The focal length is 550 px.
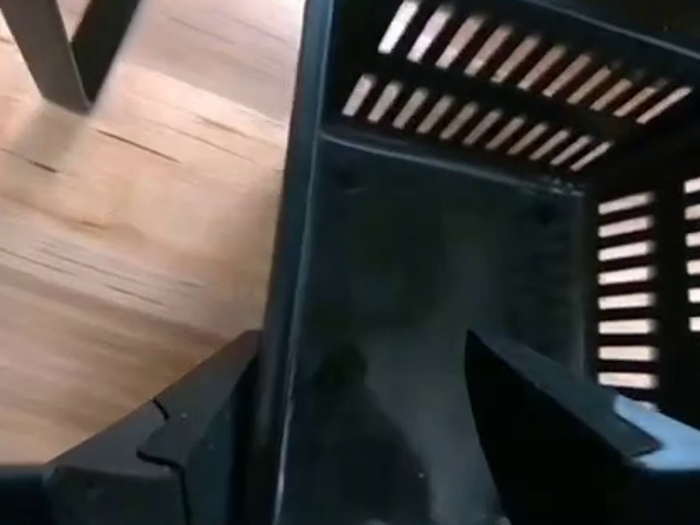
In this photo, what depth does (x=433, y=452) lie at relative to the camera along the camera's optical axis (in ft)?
0.447

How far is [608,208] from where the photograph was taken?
6.02 inches

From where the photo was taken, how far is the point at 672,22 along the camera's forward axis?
0.154 metres

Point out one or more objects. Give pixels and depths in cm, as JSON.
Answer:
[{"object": "black slotted basket", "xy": [447, 274], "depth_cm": 14.4}]

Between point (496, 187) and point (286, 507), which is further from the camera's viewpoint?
point (496, 187)

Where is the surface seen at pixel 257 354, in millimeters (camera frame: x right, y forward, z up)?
(-15, 88, -15)

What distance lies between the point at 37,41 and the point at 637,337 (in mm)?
153

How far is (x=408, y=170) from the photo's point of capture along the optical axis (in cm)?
14.4

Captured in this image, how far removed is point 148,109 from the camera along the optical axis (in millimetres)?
134

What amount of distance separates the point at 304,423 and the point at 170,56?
0.322 feet

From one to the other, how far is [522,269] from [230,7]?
0.349ft

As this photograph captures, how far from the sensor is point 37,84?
12.0 cm

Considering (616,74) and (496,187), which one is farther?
(496,187)

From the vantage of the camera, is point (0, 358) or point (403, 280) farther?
point (403, 280)

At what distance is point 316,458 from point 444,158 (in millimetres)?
83

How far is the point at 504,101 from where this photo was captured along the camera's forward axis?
0.129 meters

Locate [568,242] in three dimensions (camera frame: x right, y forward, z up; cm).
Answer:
(6.1, 15.6, 0.6)

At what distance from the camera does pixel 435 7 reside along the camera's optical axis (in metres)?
0.106
